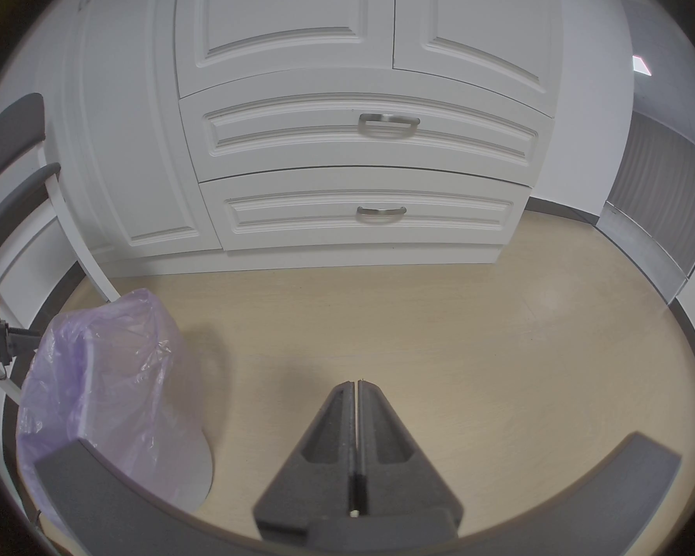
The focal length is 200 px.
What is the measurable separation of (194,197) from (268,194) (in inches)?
7.23

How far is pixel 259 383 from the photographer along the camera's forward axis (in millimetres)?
315

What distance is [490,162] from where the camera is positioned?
34.3 cm

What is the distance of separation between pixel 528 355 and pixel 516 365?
4.9 centimetres

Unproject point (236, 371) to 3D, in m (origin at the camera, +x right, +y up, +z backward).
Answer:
(-0.208, -0.174, -0.330)

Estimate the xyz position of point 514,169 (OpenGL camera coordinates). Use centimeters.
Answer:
(38.4, 25.2, -34.7)

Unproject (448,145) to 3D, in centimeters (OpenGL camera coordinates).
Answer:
(19.9, 26.2, -32.9)

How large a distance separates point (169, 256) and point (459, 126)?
2.622 feet

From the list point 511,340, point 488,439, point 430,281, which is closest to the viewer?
point 488,439

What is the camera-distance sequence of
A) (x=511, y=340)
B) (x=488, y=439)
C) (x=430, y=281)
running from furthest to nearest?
(x=430, y=281), (x=511, y=340), (x=488, y=439)

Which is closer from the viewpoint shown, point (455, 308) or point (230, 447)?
point (230, 447)

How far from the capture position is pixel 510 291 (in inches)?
18.44

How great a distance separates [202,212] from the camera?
1.320 ft

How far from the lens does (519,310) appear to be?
41.6 centimetres

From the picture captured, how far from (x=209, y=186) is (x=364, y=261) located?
410mm

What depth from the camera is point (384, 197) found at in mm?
407

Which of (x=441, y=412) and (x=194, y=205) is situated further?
(x=194, y=205)

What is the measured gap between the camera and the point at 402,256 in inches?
20.66

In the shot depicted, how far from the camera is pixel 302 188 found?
38.7cm

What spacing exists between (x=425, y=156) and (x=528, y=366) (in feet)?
1.568

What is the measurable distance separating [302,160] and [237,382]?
1.401 feet

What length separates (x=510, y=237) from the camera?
0.473 m

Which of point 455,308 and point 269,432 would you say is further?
point 455,308
